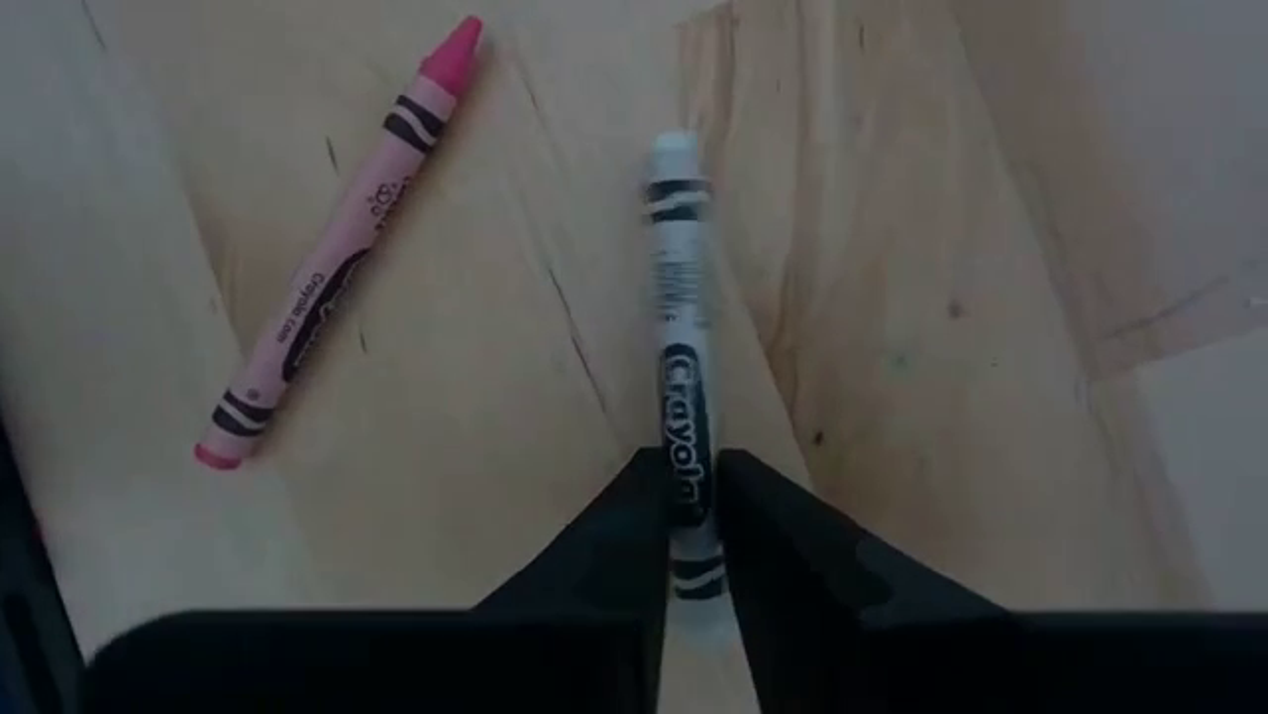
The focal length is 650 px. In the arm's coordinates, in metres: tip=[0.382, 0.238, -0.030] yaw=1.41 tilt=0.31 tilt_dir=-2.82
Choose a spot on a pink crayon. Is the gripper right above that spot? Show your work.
Pink crayon: at (417, 119)
Spot straight below the gripper: (700, 472)
Gap right in the picture ≈ -0.037 m
Gap up in the picture ≈ 0.053 m
Picture right, in the arm's axes = (cos(yaw), sin(yaw)) = (cos(1.41), sin(1.41)) = (0.160, 0.987)
Picture up, in the arm's axes = (-sin(yaw), cos(yaw)) = (-0.987, 0.160)
Move = gap right · picture right + gap up · picture up = -0.037 · (0.160, 0.987) + 0.053 · (-0.987, 0.160) = (-0.058, -0.028) m
Target = tip + move = (0.382, 0.238) + (-0.058, -0.028) = (0.324, 0.210) m
Length of the move = √((-0.058)² + (-0.028)²) = 0.064 m
Lined up (within 0.02 m)? 0.064 ≥ 0.02, so no
